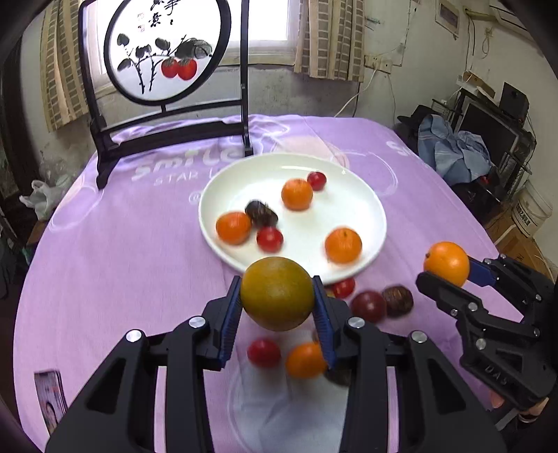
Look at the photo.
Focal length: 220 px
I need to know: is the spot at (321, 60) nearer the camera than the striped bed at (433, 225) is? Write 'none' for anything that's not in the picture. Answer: none
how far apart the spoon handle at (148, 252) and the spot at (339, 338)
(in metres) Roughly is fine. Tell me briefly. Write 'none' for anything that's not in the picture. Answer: none
